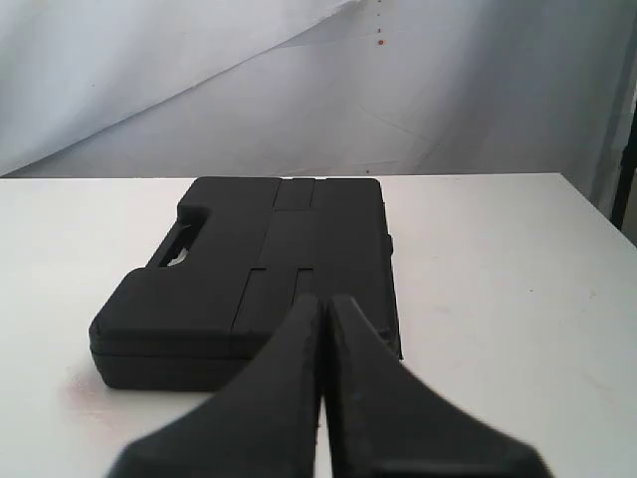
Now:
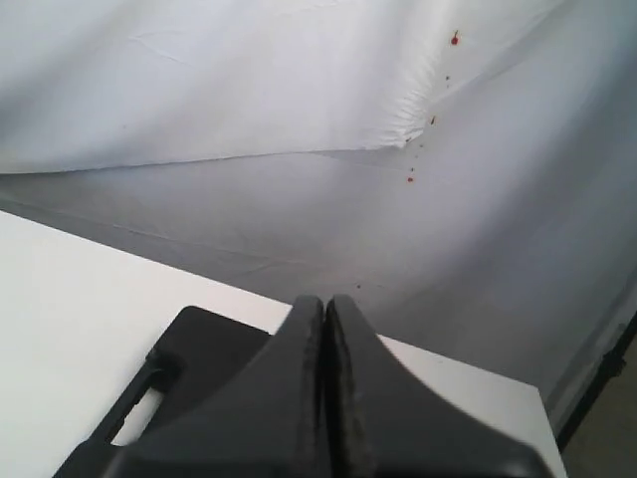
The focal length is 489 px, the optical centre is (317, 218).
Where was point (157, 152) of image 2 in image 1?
[133, 101]
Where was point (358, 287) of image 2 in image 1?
[368, 170]
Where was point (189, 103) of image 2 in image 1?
[145, 37]
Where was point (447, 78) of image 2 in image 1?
out of view
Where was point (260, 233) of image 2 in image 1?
[257, 149]
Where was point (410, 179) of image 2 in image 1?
[380, 42]
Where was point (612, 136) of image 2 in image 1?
out of view
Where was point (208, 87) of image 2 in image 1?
[157, 14]
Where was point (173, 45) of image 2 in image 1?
out of view
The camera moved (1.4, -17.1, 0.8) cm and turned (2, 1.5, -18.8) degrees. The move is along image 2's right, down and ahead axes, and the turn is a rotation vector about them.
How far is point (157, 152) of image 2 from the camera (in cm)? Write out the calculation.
In image 1: (133, 101)
Lens distortion: small
With the camera's turn undone = (133, 101) rotated by (-2, -1.5, 18.8) degrees = (165, 63)
Parallax in y = 63 - 152 = -89 px
Pixels from centre = 63 - 218 = -155 px
Depth = (focal length × move down - pixels from centre × move ahead) / parallax = (489 × (-17.1) - (-155) × 0.8) / (-89) = (-8361.9 - (-124)) / (-89) = -8237.9 / (-89) = 92.6 cm
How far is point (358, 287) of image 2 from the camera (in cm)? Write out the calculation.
In image 1: (368, 170)
Lens distortion: small
With the camera's turn undone = (368, 170) rotated by (-2, -1.5, 18.8) degrees = (365, 204)
Parallax in y = 204 - 287 = -83 px
Pixels from centre = 204 - 218 = -14 px
Depth = (focal length × move down - pixels from centre × move ahead) / parallax = (489 × (-17.1) - (-14) × 0.8) / (-83) = (-8361.9 - (-11.2)) / (-83) = -8350.7 / (-83) = 100.6 cm
